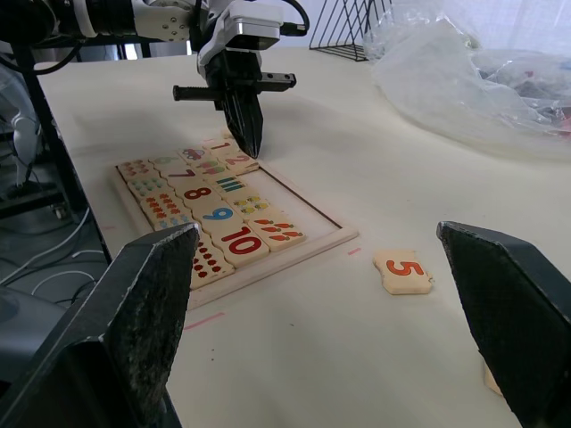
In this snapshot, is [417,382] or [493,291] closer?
[493,291]

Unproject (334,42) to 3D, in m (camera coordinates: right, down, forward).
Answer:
(0.137, -0.468, 0.965)

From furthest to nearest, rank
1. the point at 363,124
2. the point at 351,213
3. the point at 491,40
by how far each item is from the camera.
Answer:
the point at 491,40 > the point at 363,124 > the point at 351,213

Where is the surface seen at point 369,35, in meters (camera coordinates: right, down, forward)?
(0.178, -0.367, 0.725)

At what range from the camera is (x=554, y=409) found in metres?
0.062

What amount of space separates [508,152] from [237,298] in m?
0.338

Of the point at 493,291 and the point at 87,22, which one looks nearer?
the point at 493,291

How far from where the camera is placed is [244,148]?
348mm

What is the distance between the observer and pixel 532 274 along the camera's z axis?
0.216 ft

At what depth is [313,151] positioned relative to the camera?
1.210ft

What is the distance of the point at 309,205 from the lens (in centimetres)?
28.2

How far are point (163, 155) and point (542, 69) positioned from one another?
0.527 meters

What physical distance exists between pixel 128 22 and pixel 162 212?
231 millimetres

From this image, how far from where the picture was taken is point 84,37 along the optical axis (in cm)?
36.1

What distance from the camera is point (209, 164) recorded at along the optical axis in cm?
32.6

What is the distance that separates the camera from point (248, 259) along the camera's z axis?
0.219 m

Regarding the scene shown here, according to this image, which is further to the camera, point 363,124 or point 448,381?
point 363,124

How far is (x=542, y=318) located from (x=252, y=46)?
0.325m

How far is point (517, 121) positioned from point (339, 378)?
1.163ft

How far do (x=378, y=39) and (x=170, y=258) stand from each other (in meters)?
0.750

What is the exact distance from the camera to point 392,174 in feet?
1.086

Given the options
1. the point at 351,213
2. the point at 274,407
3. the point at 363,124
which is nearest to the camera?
the point at 274,407

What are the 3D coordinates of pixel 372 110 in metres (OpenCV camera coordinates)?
(0.123, -0.142, 0.489)
